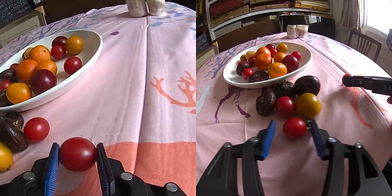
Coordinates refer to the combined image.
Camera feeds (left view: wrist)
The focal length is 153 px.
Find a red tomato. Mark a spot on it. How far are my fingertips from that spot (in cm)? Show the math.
Where the fingertips would meet: at (79, 151), depth ≈ 12.9 cm
Red tomato: at (78, 154), depth ≈ 10.8 cm
Forward = object depth - fingertip depth = 10.8 - 12.9 = -2.1 cm
Right of the fingertips ≈ -0.1 cm
Down from the fingertips ≈ -0.4 cm
Distance = sqrt(forward^2 + right^2 + down^2) = sqrt((-2.1)^2 + (-0.1)^2 + (-0.4)^2) = 2.1 cm
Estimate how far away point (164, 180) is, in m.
0.100
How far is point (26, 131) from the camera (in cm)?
16.9
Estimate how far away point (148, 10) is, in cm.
38.3
